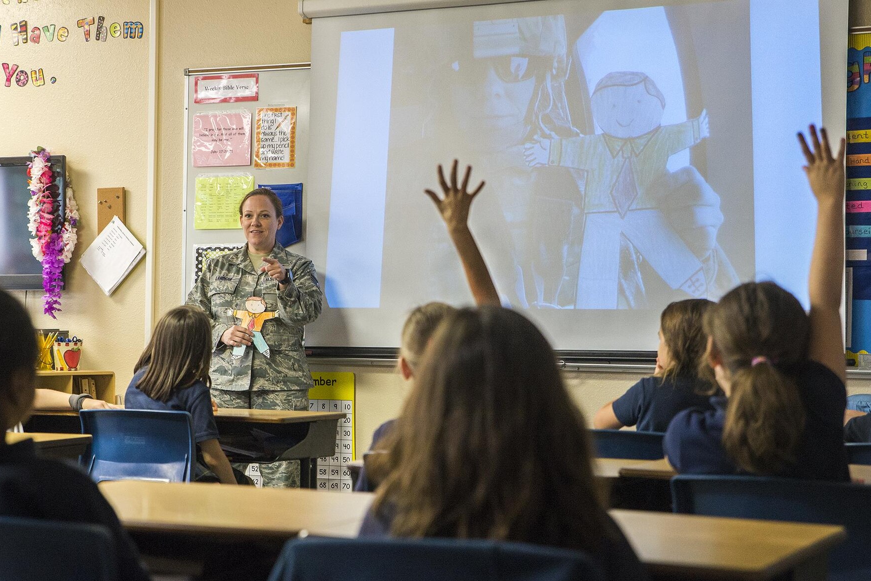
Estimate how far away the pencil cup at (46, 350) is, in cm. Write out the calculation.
Endpoints: (39, 330), (38, 370)
Actual size ~ 22.1 cm
Apparent size = sqrt((39 - 38)**2 + (370 - 330)**2) = 40 px
Focal length ~ 930 px
Depth = focal length * actual size / apparent size = 930 * 22.1 / 40 = 513.8 cm
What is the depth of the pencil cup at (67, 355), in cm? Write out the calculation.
Endpoints: (72, 337), (72, 370)
Actual size ~ 17.9 cm
Apparent size = 370 - 337 = 33 px
Depth = focal length * actual size / apparent size = 930 * 17.9 / 33 = 504.5 cm
